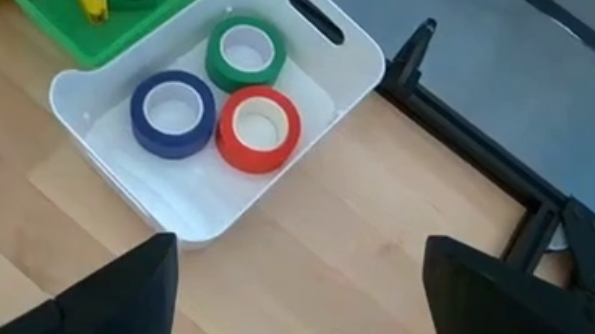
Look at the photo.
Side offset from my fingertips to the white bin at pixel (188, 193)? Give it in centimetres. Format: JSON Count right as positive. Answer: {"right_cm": -6.1}
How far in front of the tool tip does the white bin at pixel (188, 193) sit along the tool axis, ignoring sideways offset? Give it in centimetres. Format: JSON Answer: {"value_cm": 25.8}
